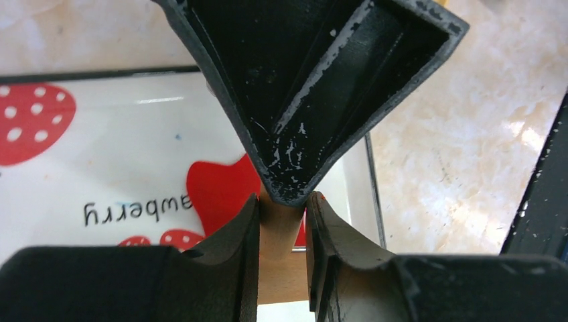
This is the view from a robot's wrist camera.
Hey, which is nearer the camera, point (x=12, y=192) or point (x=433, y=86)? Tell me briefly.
It looks like point (x=12, y=192) is nearer.
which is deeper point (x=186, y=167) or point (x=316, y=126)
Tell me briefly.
Point (x=186, y=167), it's more distant.
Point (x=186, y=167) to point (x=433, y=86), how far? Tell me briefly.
I'd say 0.244 m.
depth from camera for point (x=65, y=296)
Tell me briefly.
Maybe 0.031 m.
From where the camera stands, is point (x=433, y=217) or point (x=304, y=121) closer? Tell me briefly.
Point (x=304, y=121) is nearer the lens.
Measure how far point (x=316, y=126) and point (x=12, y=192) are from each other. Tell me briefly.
I get 0.238 m.
